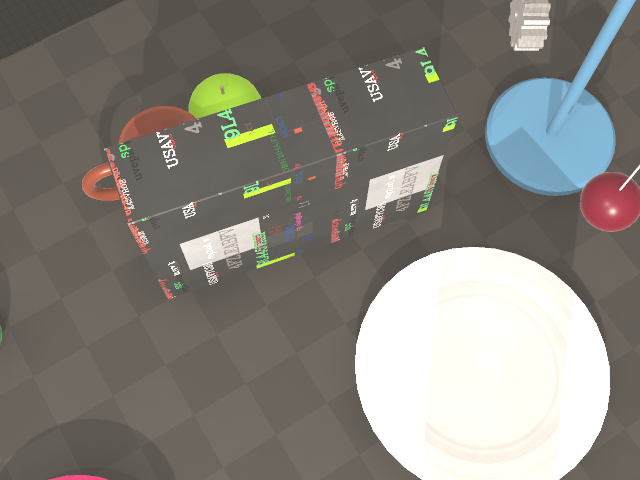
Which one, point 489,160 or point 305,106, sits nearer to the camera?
point 305,106

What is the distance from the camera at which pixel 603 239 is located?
0.69 m

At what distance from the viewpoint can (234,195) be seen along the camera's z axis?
0.54 metres

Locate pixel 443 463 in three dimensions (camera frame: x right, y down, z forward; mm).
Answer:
(90, 163, 612)

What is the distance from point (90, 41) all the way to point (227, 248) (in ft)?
0.88

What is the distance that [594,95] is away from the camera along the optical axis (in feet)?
2.42

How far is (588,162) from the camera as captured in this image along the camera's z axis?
0.70m

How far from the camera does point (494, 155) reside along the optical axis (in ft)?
2.31

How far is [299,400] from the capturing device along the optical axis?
25.17 inches

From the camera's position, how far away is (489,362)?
647 millimetres

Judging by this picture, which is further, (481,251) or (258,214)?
(481,251)

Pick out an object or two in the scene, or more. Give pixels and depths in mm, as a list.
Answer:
- gear [528, 23]: 492 mm
- plate [482, 369]: 645 mm

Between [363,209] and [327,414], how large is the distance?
158 millimetres

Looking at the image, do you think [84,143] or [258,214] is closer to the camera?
[258,214]

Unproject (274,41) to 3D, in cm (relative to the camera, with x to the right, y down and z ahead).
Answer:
(-4.1, -17.9, 75.4)

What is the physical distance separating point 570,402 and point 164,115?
1.245 feet

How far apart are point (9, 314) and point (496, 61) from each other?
46.7 centimetres

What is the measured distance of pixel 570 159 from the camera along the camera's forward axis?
2.295ft
